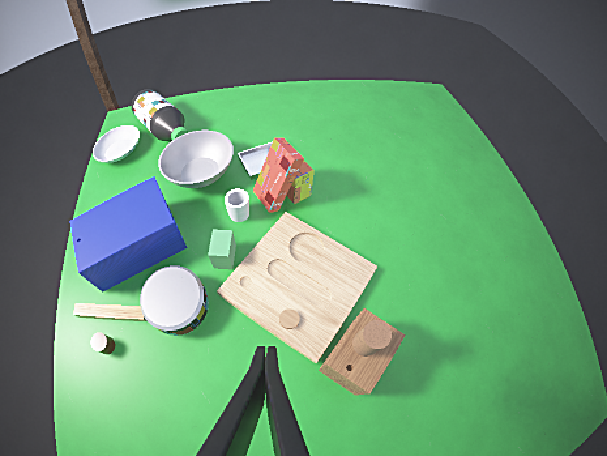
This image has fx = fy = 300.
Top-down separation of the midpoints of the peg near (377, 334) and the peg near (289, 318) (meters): 0.09
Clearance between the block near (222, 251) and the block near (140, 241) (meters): 0.04
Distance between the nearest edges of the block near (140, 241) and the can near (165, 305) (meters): 0.03
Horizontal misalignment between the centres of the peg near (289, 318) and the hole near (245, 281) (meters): 0.07
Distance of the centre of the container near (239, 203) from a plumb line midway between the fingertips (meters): 0.25
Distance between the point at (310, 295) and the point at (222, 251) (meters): 0.12
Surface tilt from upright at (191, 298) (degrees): 89
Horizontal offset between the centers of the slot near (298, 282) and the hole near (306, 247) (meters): 0.05
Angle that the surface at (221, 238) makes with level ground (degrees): 0
